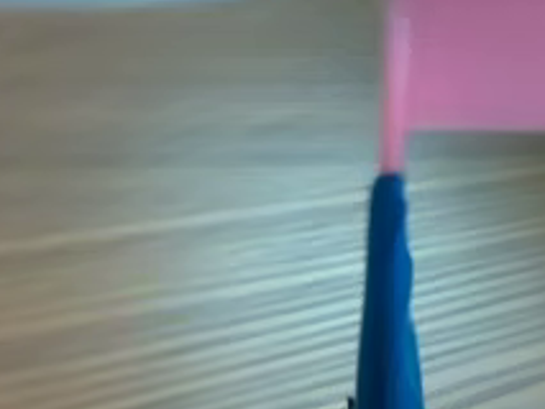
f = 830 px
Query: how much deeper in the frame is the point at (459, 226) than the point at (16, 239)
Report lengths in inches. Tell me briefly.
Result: The gap is 3.1 inches.
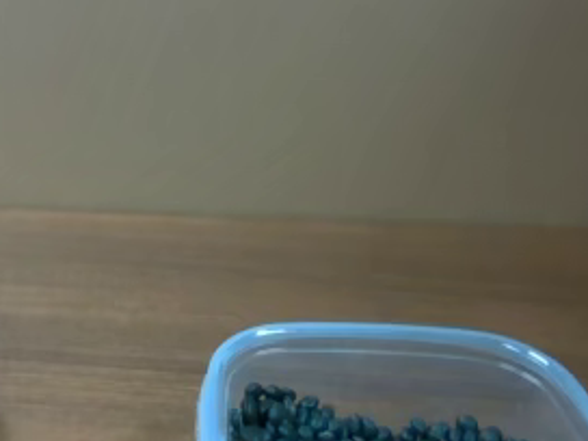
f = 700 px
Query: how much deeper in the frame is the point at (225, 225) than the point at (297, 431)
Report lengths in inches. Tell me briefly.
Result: The gap is 11.9 inches.
